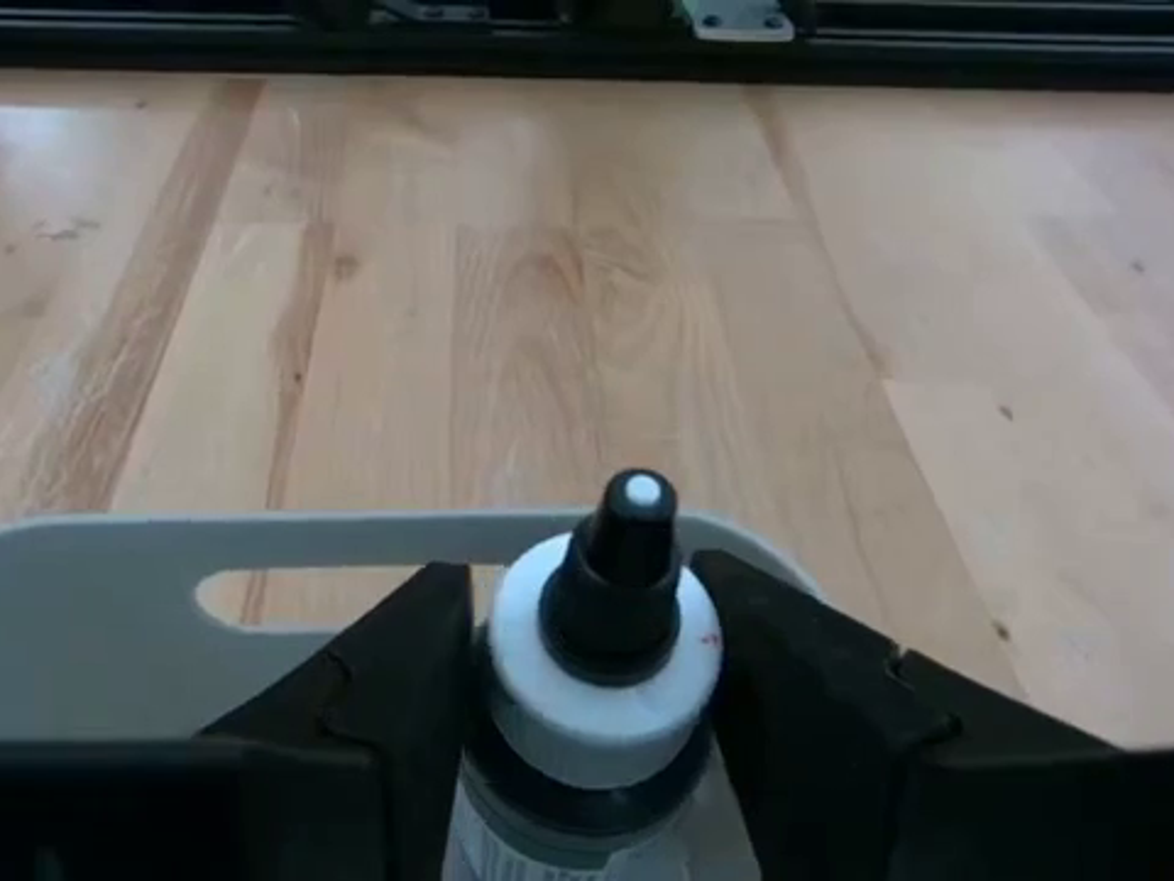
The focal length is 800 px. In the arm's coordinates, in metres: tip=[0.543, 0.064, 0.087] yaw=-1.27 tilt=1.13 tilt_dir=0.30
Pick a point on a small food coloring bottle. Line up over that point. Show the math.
Small food coloring bottle: at (607, 642)
Spot straight below the gripper: (554, 806)
Gap right in the picture ≈ -0.001 m
Gap up in the picture ≈ -0.019 m (measured in the arm's xy plane; from this camera angle, the point appears above the landing spot)
Picture right, in the arm's axes = (cos(yaw), sin(yaw)) = (cos(-1.27), sin(-1.27)) = (0.296, -0.955)
Picture up, in the arm's axes = (-sin(yaw), cos(yaw)) = (0.955, 0.296)
Move = gap right × picture right + gap up × picture up = -0.001 × (0.296, -0.955) + (-0.019) × (0.955, 0.296) = (-0.018, -0.005) m
Goal = tip + move = (0.543, 0.064) + (-0.018, -0.005) = (0.525, 0.059) m
Length of the move = √((-0.018)² + (-0.005)²) = 0.019 m
Lined up to begin with (within 0.02 m)? 0.019 < 0.02, so yes
